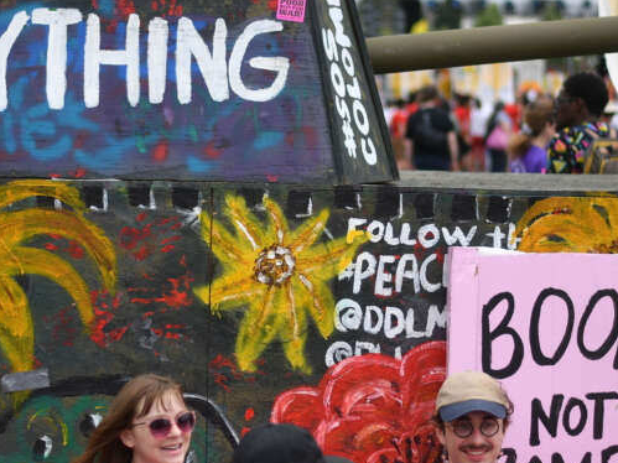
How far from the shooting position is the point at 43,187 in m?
5.69

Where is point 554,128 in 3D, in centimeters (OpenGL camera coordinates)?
(139, 59, -1012)

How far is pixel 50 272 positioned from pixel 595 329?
1.78m

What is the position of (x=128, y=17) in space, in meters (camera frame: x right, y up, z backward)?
(-0.61, 0.72, -5.97)

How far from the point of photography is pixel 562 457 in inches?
229

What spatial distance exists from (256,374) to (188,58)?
1.08 m

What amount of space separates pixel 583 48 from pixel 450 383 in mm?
2296

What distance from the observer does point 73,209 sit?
5.70 meters

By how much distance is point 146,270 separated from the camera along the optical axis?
572cm

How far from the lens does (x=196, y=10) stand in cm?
598

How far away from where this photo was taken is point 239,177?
584 centimetres

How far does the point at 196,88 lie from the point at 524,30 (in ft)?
6.14

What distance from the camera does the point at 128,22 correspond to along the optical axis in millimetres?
5965

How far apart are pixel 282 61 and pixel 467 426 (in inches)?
56.6

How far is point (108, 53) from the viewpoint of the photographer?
19.5ft

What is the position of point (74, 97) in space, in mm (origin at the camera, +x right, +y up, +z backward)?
(-775, 445, -5892)

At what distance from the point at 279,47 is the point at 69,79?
706mm

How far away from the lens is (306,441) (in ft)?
13.1
